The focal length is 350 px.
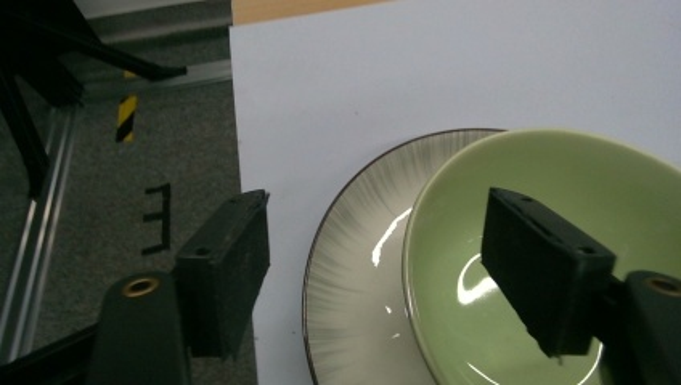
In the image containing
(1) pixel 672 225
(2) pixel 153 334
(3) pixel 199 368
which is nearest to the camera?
(2) pixel 153 334

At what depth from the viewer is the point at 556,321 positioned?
2.80 inches

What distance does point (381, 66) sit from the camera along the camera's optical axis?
25.8 cm

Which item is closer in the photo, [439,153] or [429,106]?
[439,153]

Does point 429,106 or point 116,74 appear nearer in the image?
point 429,106

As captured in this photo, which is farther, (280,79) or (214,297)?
(280,79)

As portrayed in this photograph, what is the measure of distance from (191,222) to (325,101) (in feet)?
2.443

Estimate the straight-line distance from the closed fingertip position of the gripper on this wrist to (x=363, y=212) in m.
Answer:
0.074

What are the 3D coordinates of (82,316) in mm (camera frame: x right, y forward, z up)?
(-578, 778, -283)

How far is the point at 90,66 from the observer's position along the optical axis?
116.5cm

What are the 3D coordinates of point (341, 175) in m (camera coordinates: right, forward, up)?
(0.001, 0.217, 0.010)

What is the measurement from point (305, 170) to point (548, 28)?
226 millimetres

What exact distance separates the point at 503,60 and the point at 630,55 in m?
0.093

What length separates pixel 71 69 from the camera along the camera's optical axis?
1151mm

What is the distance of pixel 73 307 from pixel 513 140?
38.63 inches

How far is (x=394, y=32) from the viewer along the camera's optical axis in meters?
0.275

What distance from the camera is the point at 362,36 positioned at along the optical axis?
10.81 inches

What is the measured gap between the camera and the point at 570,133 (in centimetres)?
13.6

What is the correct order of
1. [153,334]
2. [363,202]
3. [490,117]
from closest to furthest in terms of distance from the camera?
[153,334], [363,202], [490,117]

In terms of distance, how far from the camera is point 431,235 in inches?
6.01

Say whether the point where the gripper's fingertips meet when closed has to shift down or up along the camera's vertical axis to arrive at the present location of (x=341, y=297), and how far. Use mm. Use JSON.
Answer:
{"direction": "down", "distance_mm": 45}

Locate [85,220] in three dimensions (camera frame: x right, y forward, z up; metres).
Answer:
(-0.654, 0.892, -0.074)

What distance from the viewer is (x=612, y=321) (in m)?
0.064

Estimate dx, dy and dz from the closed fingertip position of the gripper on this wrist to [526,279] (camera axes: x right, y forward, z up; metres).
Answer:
(0.033, -0.031, -0.014)

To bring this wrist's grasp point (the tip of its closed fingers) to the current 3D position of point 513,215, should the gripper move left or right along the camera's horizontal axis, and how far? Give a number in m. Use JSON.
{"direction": "right", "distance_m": 0.033}

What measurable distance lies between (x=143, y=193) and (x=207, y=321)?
988mm

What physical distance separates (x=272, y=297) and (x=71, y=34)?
3.406 feet
